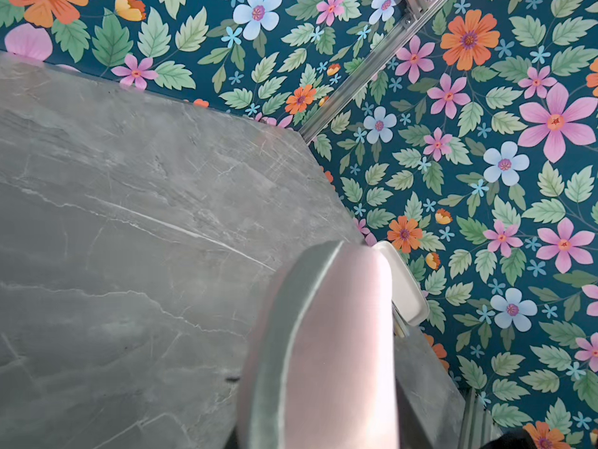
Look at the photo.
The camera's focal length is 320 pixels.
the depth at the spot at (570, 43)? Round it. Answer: 55 cm
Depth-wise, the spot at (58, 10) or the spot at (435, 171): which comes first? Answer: the spot at (58, 10)
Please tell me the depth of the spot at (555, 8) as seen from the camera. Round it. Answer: 56 cm
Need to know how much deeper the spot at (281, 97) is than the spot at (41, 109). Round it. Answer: 34 cm
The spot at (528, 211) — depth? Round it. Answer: 63 cm
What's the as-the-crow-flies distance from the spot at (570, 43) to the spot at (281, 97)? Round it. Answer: 60 cm
